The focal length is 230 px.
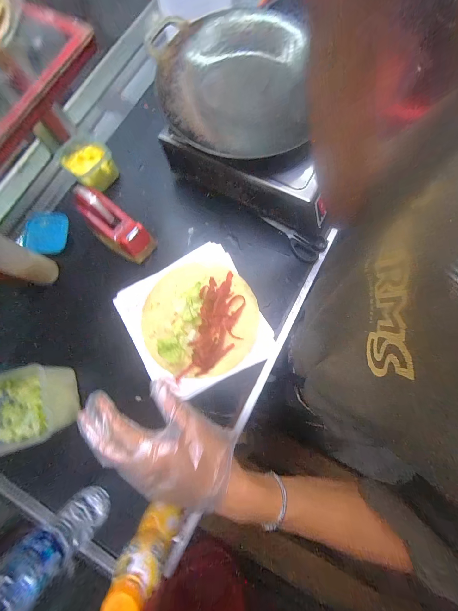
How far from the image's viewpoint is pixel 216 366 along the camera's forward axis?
0.472 metres

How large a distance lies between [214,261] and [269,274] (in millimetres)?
128

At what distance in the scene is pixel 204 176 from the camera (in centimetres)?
49.9

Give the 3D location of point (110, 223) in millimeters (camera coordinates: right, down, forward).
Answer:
(-245, -169, 478)

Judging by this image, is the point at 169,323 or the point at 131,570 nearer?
the point at 131,570

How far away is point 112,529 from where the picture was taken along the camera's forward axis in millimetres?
428

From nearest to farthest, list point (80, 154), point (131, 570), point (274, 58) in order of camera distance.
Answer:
point (131, 570) < point (274, 58) < point (80, 154)

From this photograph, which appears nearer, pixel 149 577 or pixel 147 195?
pixel 149 577

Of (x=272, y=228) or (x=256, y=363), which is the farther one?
(x=272, y=228)

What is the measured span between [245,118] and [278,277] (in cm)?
32.3

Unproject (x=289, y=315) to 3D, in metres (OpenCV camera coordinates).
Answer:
(0.129, 0.022, 0.495)

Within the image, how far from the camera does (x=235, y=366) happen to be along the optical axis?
1.556ft

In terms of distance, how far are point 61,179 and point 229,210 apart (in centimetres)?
43.6

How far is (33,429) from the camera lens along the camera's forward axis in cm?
43.5

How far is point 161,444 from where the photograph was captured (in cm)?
23.3

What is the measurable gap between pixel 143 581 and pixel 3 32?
2.364ft

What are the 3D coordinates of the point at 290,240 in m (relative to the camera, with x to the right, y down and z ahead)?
(0.139, -0.147, 0.521)

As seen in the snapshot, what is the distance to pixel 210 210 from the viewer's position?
0.548m

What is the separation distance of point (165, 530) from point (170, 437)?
0.232 metres

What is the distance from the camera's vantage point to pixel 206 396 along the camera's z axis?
0.471m

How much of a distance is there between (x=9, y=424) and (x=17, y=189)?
1.837ft

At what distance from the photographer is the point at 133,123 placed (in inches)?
25.13

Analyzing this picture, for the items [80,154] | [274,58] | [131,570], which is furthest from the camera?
[80,154]
